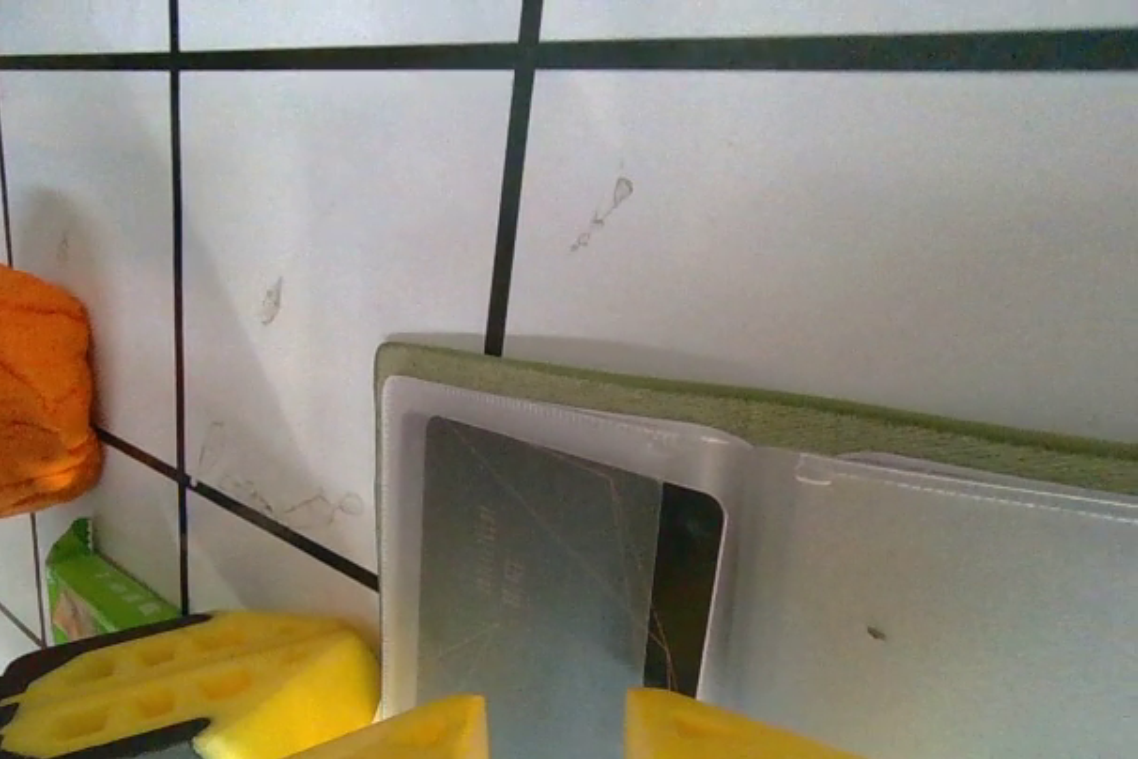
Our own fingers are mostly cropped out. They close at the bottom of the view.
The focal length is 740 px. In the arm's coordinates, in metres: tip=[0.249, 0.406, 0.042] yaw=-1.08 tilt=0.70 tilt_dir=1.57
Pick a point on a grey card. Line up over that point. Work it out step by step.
Grey card: pixel (538, 564)
Where the gripper would land: (624, 681)
Offset right in the picture ≈ -0.016 m
Offset up in the picture ≈ 0.015 m
Picture right, in the arm's axes = (cos(yaw), sin(yaw)) = (cos(-1.08), sin(-1.08)) = (0.471, -0.882)
Picture up, in the arm's axes = (-sin(yaw), cos(yaw)) = (0.882, 0.471)
Move = offset right × picture right + offset up × picture up = -0.016 × (0.471, -0.882) + 0.015 × (0.882, 0.471) = (0.006, 0.021) m
Goal = tip + move = (0.249, 0.406) + (0.006, 0.021) = (0.255, 0.427) m
Length of the move = √(0.006² + 0.021²) = 0.022 m
Lined up before moving (within 0.02 m)? 0.022 ≥ 0.02, so no
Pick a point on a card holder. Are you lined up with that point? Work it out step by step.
Card holder: pixel (688, 401)
Where the gripper would land: (624, 681)
Offset right in the picture ≈ 0.007 m
Offset up in the picture ≈ 0.041 m
Picture right, in the arm's axes = (cos(yaw), sin(yaw)) = (cos(-1.08), sin(-1.08)) = (0.471, -0.882)
Picture up, in the arm's axes = (-sin(yaw), cos(yaw)) = (0.882, 0.471)
Move = offset right × picture right + offset up × picture up = 0.007 × (0.471, -0.882) + 0.041 × (0.882, 0.471) = (0.039, 0.013) m
Goal = tip + move = (0.249, 0.406) + (0.039, 0.013) = (0.288, 0.419) m
Length of the move = √(0.039² + 0.013²) = 0.041 m
Lined up (within 0.02 m)? 0.041 ≥ 0.02, so no
